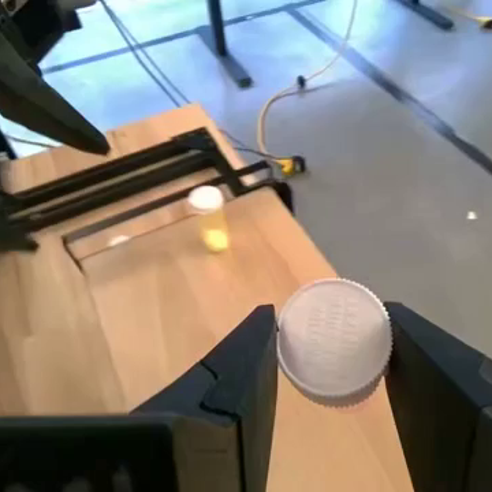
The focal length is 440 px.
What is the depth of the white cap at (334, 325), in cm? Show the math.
True span ≈ 2.7 cm
Opposite edges: (334, 279), (334, 406)
Span in pixels = 406 − 279 = 127 px
Distance = focal length × true span / span in pixels = 440 × 2.7 / 127 = 9.4 cm
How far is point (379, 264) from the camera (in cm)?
162.1
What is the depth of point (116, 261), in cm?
40.5
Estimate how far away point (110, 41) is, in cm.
271.0
